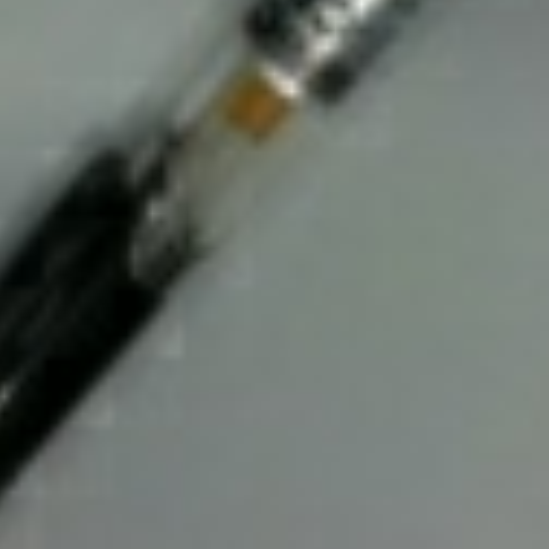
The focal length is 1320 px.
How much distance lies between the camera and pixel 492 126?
13.2cm

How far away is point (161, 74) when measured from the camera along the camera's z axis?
0.131 metres

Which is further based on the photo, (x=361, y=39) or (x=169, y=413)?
(x=169, y=413)

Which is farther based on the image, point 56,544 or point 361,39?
point 56,544

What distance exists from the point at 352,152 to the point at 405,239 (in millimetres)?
11

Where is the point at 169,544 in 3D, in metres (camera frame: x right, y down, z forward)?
(-0.012, 0.031, 0.152)

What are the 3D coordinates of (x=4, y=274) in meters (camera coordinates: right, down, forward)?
(-0.027, 0.000, 0.135)

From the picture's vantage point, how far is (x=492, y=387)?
5.63 inches

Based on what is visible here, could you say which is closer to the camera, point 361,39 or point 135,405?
point 361,39

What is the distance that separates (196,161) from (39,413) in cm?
3.1

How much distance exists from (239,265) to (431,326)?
0.022m

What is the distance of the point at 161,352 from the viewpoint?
0.143 meters

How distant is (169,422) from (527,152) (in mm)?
49

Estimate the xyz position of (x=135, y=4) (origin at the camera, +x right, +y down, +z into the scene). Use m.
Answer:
(-0.013, -0.026, 0.129)

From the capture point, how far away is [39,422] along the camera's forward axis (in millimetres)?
136

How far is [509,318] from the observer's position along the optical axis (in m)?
0.140

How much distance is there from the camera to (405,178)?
0.441 ft

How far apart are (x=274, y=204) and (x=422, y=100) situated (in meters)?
0.019

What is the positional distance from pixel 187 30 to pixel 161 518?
0.056m

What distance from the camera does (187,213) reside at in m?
0.127

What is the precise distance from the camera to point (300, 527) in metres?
0.151
